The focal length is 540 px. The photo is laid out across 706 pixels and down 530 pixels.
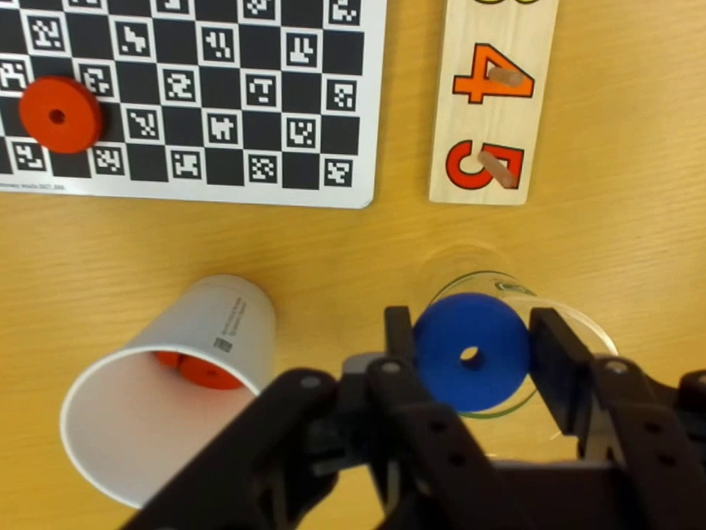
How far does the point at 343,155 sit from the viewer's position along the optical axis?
287mm

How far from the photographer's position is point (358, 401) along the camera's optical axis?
120mm

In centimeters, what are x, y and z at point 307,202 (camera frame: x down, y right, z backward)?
(-3.4, -2.5, -29.8)

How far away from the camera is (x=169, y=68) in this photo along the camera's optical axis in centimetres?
26.8

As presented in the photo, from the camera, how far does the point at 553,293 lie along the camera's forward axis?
32.5 cm

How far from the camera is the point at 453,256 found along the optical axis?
12.45 inches

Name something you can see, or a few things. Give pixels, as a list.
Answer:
- blue ring (446, 353)

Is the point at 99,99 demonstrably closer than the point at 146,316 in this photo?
Yes

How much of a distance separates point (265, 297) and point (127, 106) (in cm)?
12.4

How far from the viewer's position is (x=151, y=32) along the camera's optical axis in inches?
10.27

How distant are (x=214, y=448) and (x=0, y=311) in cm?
29.5

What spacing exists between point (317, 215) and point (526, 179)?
11.7 cm

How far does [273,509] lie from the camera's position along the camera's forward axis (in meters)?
0.097

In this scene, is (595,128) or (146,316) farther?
(146,316)

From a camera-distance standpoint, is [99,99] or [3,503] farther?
[3,503]

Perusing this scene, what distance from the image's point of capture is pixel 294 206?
0.305 m

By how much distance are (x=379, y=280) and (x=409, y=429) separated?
22.8cm

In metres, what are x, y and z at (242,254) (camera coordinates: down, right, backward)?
(-0.006, -0.064, -0.315)
